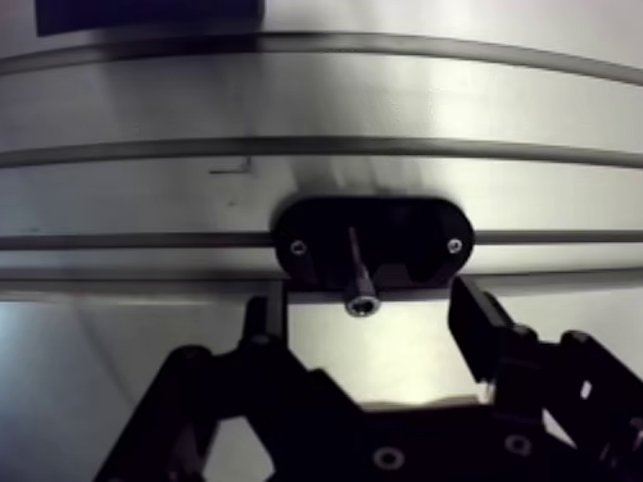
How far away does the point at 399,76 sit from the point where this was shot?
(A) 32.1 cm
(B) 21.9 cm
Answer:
(B) 21.9 cm
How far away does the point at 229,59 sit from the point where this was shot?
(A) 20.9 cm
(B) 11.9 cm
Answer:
(A) 20.9 cm
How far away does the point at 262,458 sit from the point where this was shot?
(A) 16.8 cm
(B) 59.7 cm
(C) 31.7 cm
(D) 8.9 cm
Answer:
(C) 31.7 cm
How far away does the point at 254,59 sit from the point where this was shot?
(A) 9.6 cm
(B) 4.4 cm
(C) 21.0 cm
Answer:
(C) 21.0 cm
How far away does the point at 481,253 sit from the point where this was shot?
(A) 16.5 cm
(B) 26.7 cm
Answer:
(B) 26.7 cm
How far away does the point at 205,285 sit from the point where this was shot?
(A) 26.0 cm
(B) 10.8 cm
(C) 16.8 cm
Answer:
(A) 26.0 cm
